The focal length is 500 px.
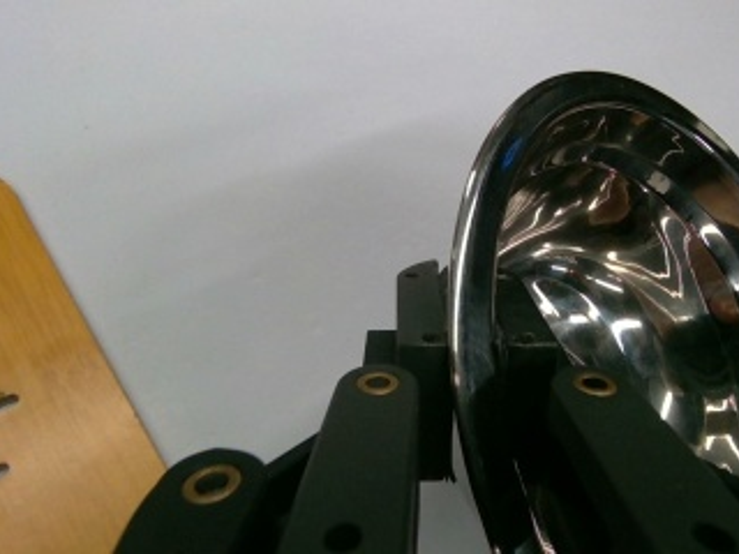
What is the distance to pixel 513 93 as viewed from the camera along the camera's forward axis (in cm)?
22.8

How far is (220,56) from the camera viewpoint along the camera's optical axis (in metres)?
0.203

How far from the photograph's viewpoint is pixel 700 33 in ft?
0.919

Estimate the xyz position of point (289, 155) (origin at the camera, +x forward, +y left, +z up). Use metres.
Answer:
(0.191, 0.029, 0.045)

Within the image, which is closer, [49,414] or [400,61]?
[49,414]

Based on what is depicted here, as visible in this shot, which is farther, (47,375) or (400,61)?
(400,61)

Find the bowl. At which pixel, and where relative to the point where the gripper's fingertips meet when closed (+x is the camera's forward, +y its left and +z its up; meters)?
[661,301], offset (0.050, -0.080, -0.001)

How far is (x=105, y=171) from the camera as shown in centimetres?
17.4

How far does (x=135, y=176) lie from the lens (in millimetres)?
176

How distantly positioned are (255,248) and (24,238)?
0.066 m

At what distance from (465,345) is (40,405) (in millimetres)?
121

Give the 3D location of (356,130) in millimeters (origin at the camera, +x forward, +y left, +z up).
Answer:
(202, 5, 59)

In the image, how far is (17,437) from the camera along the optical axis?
13.5 centimetres

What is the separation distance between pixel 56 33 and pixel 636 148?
8.22 inches

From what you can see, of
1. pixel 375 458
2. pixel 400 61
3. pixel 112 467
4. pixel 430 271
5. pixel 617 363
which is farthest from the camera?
pixel 400 61

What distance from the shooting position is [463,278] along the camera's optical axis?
0.269 ft

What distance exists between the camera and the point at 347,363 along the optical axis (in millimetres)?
164

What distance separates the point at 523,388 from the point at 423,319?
0.021 metres

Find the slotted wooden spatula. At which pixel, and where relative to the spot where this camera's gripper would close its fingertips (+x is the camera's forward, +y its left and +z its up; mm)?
(1, 356), offset (30, 117, -14)
